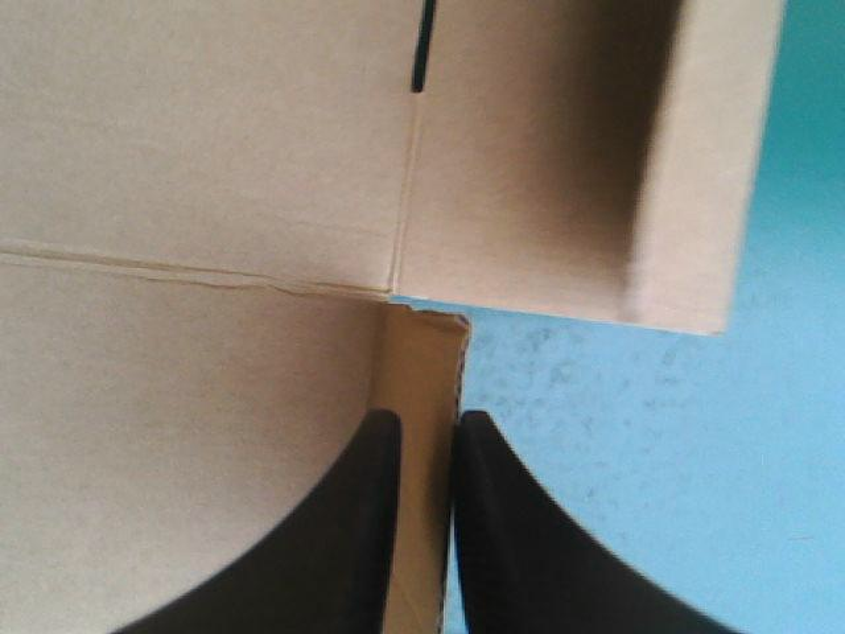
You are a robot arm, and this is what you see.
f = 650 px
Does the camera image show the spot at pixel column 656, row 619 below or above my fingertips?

The spot at pixel column 656, row 619 appears below the fingertips in the camera image.

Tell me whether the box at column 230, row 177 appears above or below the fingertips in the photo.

In the photo, the box at column 230, row 177 is above the fingertips.

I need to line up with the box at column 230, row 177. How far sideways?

The side-to-side move that centers the gripper on the box is 54 mm left.

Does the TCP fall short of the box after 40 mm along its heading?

yep

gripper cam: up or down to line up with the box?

In image space, the end effector points at the box after moving up.

